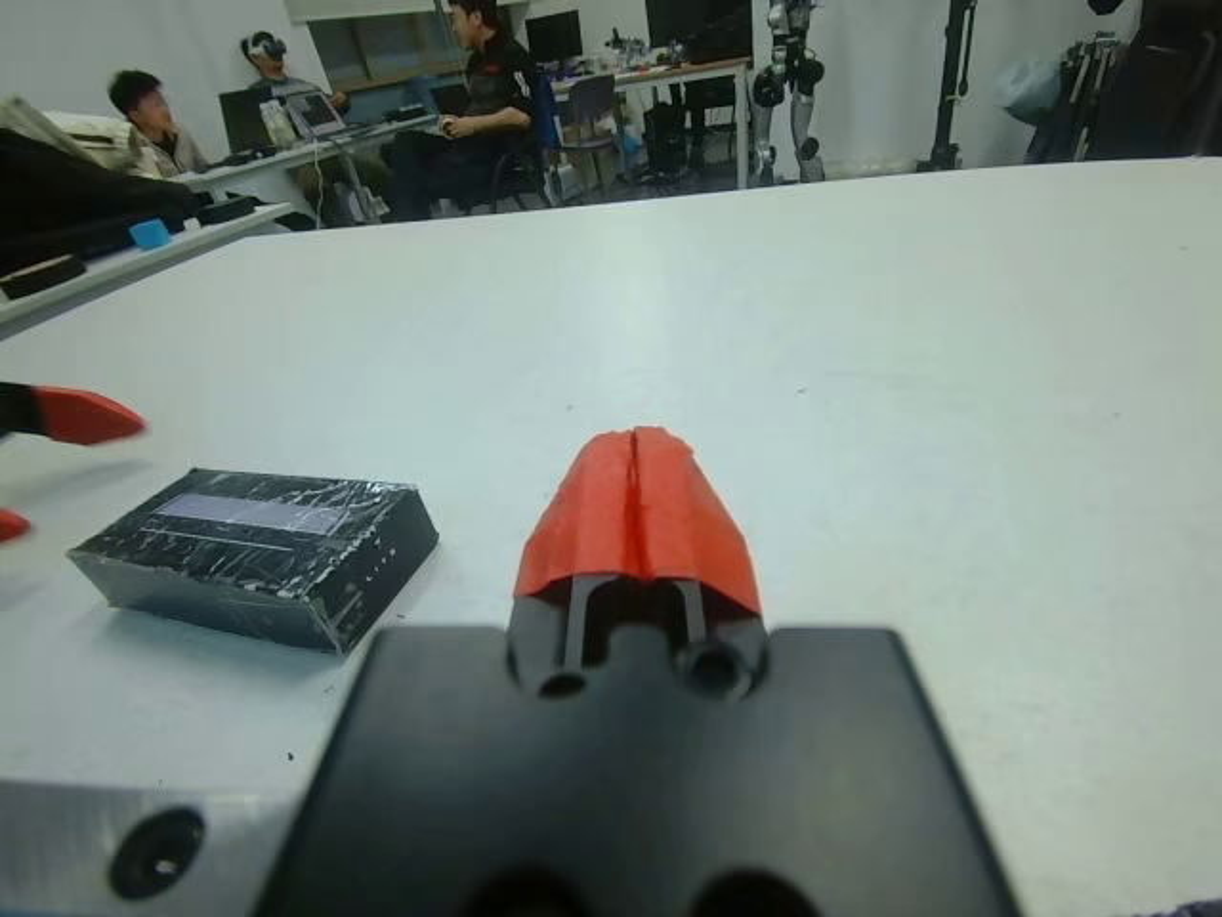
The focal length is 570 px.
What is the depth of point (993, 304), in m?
0.29
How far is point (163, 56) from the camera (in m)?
2.23
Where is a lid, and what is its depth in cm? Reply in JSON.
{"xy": [258, 551], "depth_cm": 18.3}
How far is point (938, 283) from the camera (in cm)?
32.3
